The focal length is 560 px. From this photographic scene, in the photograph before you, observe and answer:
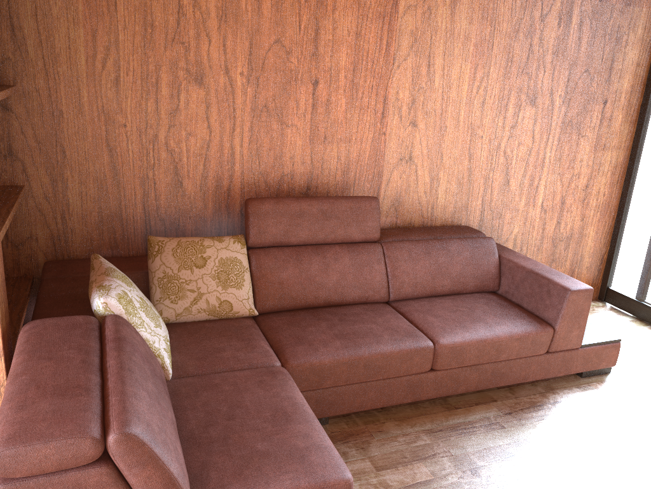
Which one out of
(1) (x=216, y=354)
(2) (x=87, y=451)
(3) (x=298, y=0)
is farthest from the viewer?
(3) (x=298, y=0)

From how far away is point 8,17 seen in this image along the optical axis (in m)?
2.04

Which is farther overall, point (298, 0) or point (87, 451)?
point (298, 0)

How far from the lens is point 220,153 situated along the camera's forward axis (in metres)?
2.48

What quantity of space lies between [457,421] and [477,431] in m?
0.09

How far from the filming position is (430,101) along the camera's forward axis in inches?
110

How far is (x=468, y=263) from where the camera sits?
9.03 feet

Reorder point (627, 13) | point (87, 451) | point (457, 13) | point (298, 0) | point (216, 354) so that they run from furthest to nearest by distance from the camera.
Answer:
point (627, 13)
point (457, 13)
point (298, 0)
point (216, 354)
point (87, 451)

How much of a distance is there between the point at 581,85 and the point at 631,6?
0.50m

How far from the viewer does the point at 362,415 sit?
2248 millimetres

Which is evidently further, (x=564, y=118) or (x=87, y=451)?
(x=564, y=118)

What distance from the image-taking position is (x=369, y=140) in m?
2.73

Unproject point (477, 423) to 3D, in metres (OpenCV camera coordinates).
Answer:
(0.57, 0.70, 2.25)

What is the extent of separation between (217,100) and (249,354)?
3.61 feet

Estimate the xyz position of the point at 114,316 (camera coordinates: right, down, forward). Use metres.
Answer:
(-0.66, 0.21, 1.68)

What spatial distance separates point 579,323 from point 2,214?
2316 mm

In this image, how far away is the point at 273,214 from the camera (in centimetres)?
242

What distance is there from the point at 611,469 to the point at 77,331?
6.12 feet

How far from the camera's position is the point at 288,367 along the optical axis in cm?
201

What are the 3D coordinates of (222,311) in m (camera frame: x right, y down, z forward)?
(-0.45, 0.25, 2.25)

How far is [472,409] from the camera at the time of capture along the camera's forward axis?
7.69ft

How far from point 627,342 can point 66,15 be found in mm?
3110

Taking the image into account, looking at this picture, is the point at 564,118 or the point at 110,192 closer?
the point at 110,192
